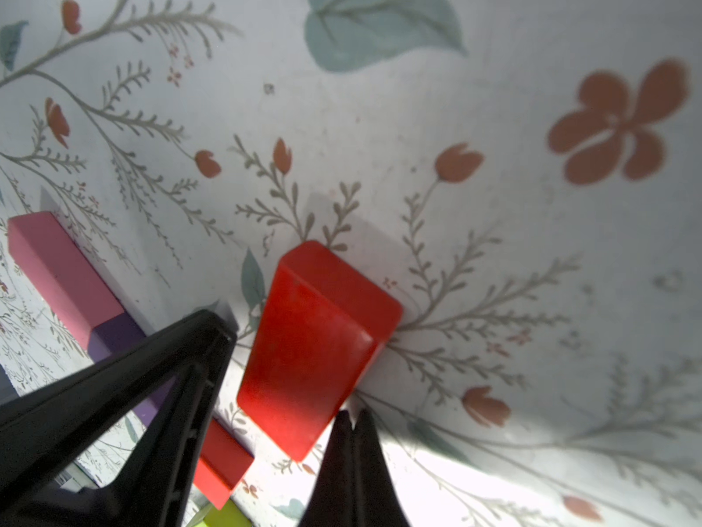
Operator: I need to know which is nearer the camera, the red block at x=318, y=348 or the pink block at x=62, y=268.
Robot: red block
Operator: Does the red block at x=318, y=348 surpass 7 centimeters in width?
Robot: nope
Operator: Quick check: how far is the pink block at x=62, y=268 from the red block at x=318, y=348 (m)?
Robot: 0.142
